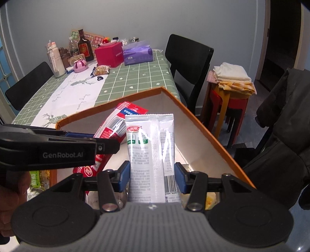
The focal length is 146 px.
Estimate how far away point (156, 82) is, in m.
0.52
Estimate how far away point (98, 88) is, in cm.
54.0
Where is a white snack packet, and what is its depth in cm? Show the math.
Location: (152, 155)
Edge pixels: (129, 159), (162, 158)
Size in the image = sqrt((162 - 129)^2 + (159 - 158)^2) = 33 px
True size ≈ 3.3 cm
Depth = focal length * true size / size in the image = 146 * 3.3 / 33 = 14.6 cm
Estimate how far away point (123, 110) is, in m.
0.20
